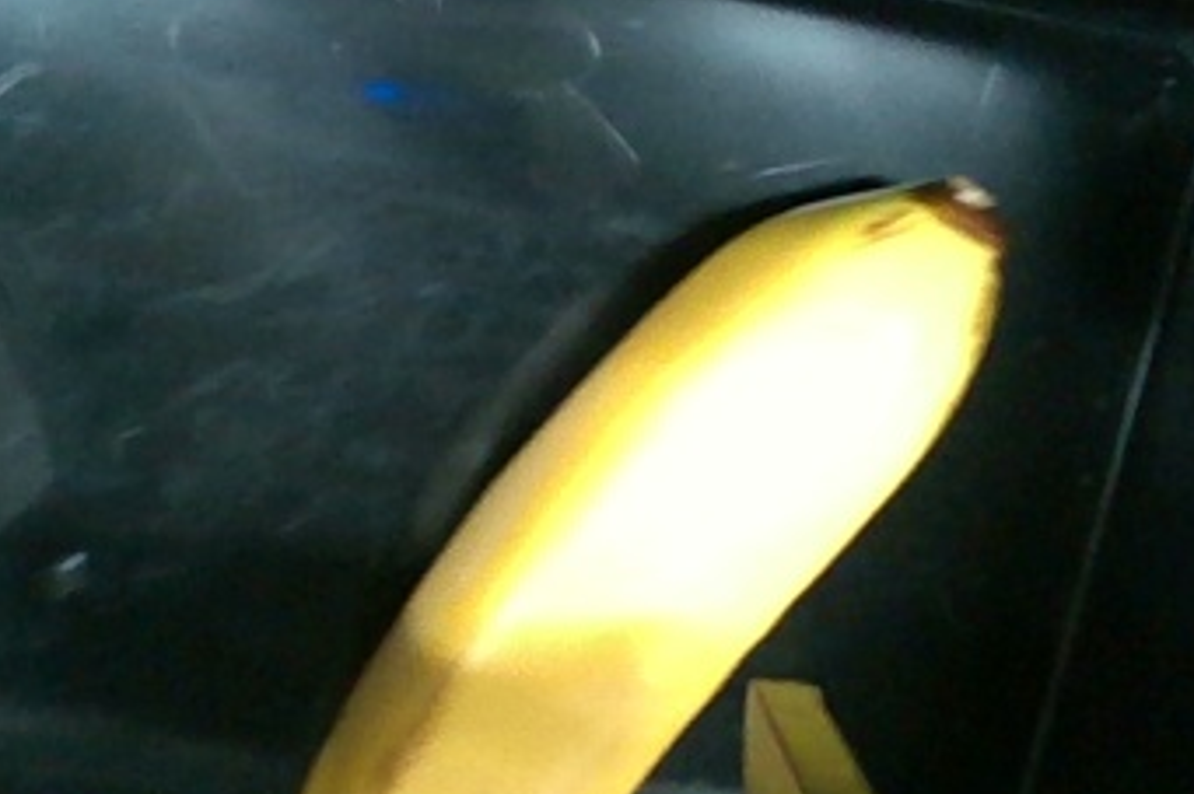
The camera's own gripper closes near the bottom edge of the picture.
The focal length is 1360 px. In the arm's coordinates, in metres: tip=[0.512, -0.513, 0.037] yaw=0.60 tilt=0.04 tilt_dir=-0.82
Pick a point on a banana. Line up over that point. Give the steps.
Banana: pixel (614, 617)
Spot straight below the gripper: (351, 713)
Gap right in the picture ≈ 0.033 m
Gap up in the picture ≈ 0.016 m
Picture right, in the arm's axes = (cos(yaw), sin(yaw)) = (cos(0.60), sin(0.60)) = (0.825, 0.565)
Picture up, in the arm's axes = (-sin(yaw), cos(yaw)) = (-0.565, 0.825)
Move = gap right × picture right + gap up × picture up = 0.033 × (0.825, 0.565) + 0.016 × (-0.565, 0.825) = (0.018, 0.032) m
New position = tip + move = (0.512, -0.513) + (0.018, 0.032) = (0.530, -0.481) m
Length of the move = √(0.018² + 0.032²) = 0.037 m
Lined up before moving (within 0.02 m)? 0.037 ≥ 0.02, so no
